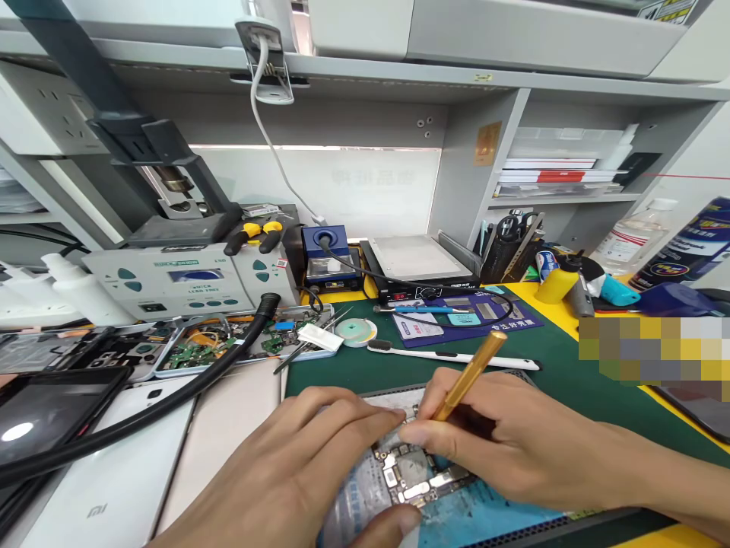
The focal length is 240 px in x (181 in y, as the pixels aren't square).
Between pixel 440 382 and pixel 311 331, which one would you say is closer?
pixel 440 382

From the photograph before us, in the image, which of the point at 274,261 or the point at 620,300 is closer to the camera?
the point at 274,261

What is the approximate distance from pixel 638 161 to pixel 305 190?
0.58m

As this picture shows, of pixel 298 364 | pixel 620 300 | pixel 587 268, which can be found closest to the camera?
pixel 298 364

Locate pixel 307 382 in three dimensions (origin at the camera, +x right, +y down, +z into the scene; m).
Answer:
(-0.059, 0.149, 0.257)

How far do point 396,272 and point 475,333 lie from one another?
15.2cm

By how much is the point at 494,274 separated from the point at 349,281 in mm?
247

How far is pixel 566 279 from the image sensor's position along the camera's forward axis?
12.94 inches

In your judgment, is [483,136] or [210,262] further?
[483,136]

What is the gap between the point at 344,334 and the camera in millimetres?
291

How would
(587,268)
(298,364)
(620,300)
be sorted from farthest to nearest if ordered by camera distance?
1. (587,268)
2. (620,300)
3. (298,364)

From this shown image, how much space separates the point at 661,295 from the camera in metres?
0.30

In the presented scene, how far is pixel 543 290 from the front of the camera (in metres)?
0.36

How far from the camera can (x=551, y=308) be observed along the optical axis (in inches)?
13.64

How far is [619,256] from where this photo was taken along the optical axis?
406mm

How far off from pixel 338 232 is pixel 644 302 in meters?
0.48

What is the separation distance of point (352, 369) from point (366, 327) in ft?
0.20

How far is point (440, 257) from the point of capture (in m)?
0.40

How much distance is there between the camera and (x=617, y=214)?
45.3 cm

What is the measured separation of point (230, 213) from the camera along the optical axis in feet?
1.11

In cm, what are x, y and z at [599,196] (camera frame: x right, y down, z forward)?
(39.8, -17.4, 38.3)

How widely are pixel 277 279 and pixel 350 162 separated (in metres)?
0.33

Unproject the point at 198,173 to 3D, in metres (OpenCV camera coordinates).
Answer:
(-0.178, -0.144, 0.277)
